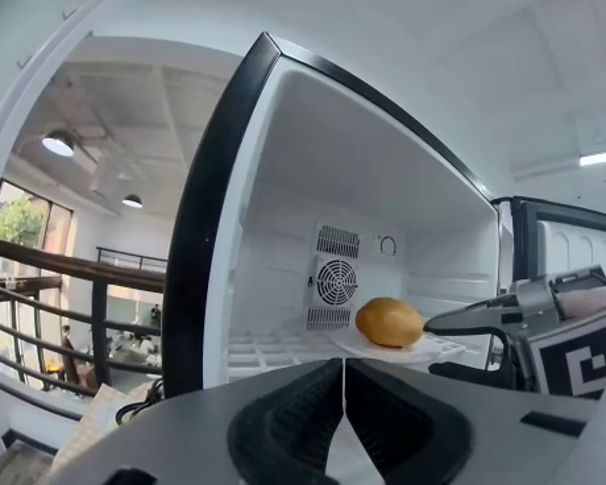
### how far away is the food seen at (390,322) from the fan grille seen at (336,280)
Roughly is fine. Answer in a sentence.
My estimate is 0.14 metres.

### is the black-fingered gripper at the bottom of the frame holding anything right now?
no, nothing

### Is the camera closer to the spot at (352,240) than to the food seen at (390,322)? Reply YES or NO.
NO

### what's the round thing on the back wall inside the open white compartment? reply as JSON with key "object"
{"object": "fan grille"}

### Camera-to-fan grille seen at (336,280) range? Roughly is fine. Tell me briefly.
Looks like 0.35 metres.

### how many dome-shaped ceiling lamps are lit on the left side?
two

